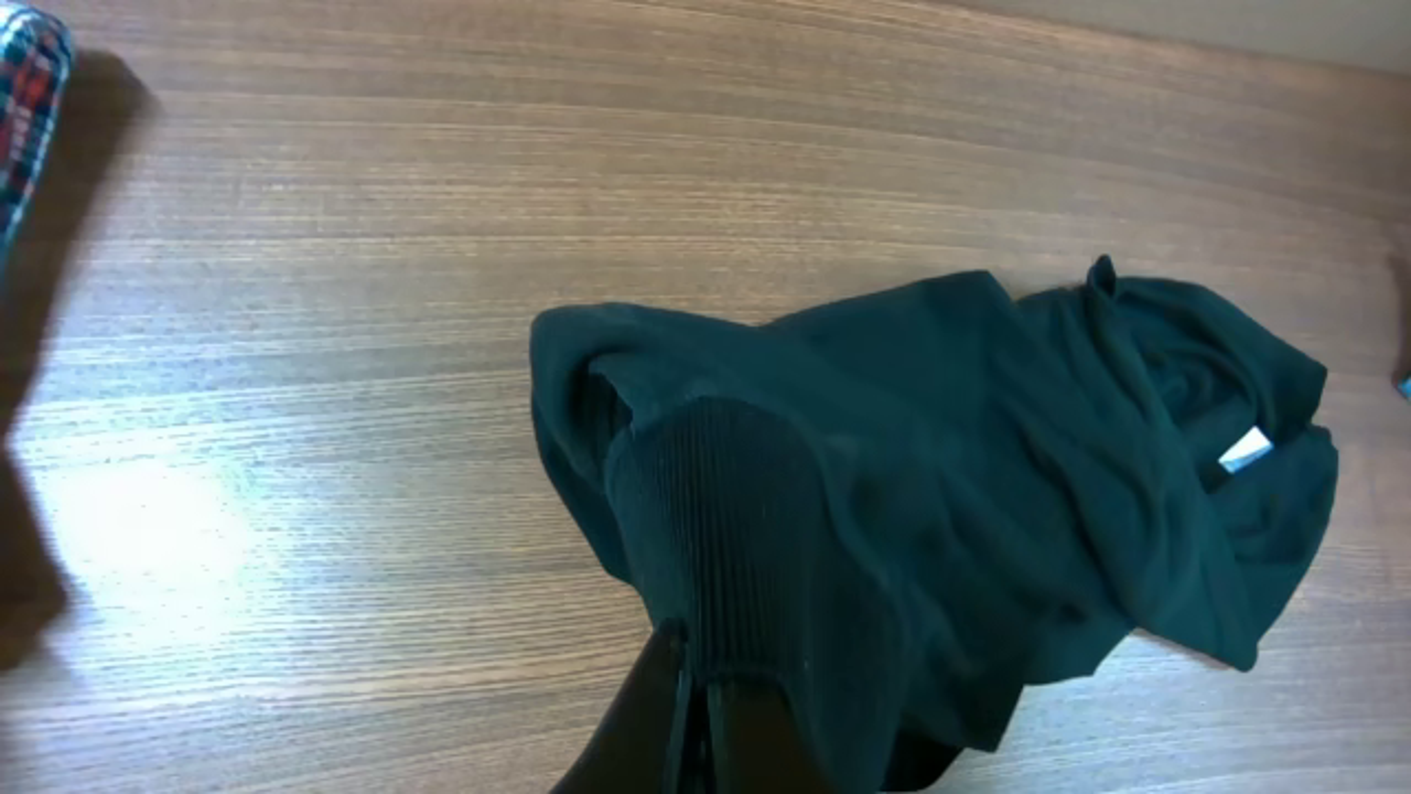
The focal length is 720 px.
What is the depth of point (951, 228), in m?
0.415
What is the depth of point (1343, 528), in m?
0.446
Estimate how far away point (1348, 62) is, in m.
0.536
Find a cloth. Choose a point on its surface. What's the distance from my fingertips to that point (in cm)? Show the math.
Where the fingertips would meet: pixel (699, 651), depth: about 9.5 cm
Cloth: pixel (898, 484), depth: about 34.6 cm
Ahead = object depth - fingertip depth = 34.6 - 9.5 = 25.1 cm
Right of the fingertips: about 9.3 cm
Down from the fingertips: about 0.8 cm
Total distance = sqrt(ahead^2 + right^2 + down^2) = sqrt(25.1^2 + 9.3^2 + 0.8^2) = 26.8 cm
